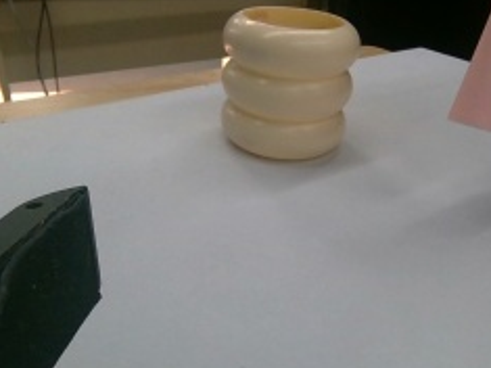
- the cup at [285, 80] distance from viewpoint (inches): 12.7
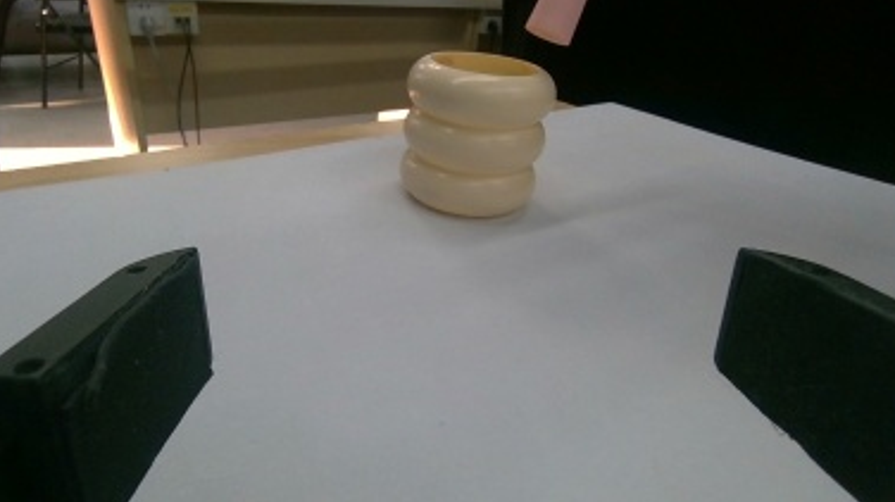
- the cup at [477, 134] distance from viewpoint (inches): 13.5
